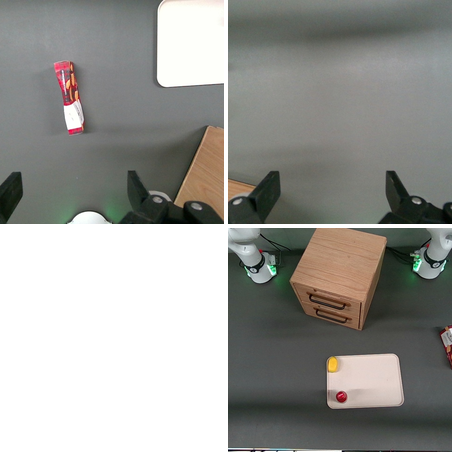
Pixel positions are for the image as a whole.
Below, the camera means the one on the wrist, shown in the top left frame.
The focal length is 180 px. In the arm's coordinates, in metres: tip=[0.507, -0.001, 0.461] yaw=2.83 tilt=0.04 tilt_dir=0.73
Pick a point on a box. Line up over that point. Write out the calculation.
Box: pixel (70, 98)
Spot straight below the gripper: (84, 103)
Gap right in the picture: about -0.038 m
Gap up in the picture: about 0.028 m
Picture right, in the arm's axes = (cos(yaw), sin(yaw)) = (cos(2.83), sin(2.83)) = (-0.952, 0.307)
Picture up, in the arm's axes = (-sin(yaw), cos(yaw)) = (-0.307, -0.952)
Move = gap right * picture right + gap up * picture up = -0.038 * (-0.952, 0.307) + 0.028 * (-0.307, -0.952) = (0.028, -0.038) m
Goal = tip + move = (0.507, -0.001) + (0.028, -0.038) = (0.535, -0.039) m
Length of the move = sqrt(0.028^2 + (-0.038)^2) = 0.047 m
Lined up before the move (within 0.02 m)? 0.047 >= 0.02, so no
